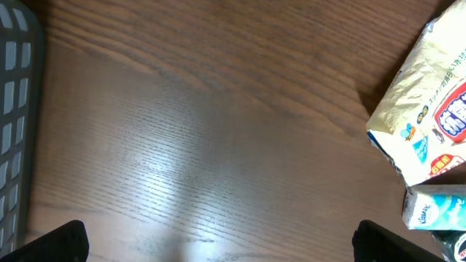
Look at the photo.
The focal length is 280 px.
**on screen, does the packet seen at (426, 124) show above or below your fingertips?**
Above

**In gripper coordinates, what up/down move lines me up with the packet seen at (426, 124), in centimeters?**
3.1 cm down

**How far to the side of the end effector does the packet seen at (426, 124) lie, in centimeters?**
20.2 cm right

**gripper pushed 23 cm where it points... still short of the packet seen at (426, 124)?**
No

